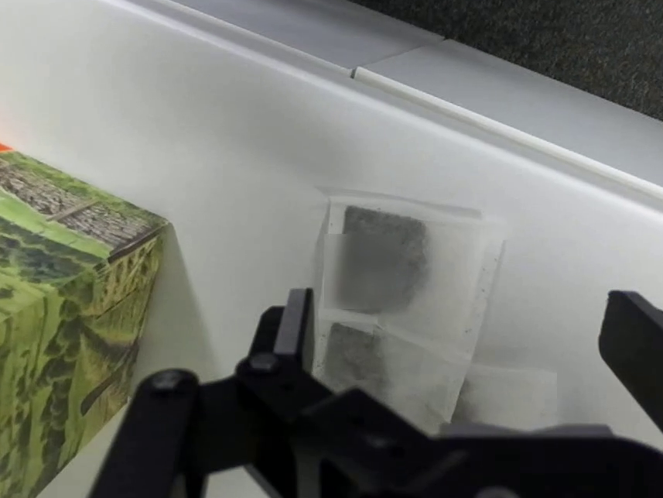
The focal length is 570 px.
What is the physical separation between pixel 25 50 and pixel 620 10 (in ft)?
3.260

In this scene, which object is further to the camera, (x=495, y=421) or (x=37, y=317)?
(x=495, y=421)

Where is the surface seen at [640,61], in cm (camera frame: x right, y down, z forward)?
(55.0, -33.3, 97.7)

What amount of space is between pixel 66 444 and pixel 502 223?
0.744 ft

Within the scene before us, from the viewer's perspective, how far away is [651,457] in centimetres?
9.2

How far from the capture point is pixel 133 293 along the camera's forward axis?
0.273 m

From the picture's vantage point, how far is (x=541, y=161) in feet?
0.747

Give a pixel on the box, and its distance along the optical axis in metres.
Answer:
[42,337], 0.214 metres

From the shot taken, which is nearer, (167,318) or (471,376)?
(471,376)

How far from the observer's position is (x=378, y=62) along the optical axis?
0.344m

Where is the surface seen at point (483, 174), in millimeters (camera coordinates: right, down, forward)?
(63, -30, 229)

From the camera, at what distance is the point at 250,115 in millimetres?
247

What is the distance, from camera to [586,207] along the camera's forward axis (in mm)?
222

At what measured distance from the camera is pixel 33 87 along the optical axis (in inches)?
10.78

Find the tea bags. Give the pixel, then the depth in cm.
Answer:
(405, 275), 25.7 cm

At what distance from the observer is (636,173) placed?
26.7 cm

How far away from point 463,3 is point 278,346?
1.042 m

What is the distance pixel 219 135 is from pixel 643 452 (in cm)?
21.0

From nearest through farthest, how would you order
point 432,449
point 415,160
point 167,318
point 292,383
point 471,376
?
1. point 432,449
2. point 292,383
3. point 415,160
4. point 471,376
5. point 167,318
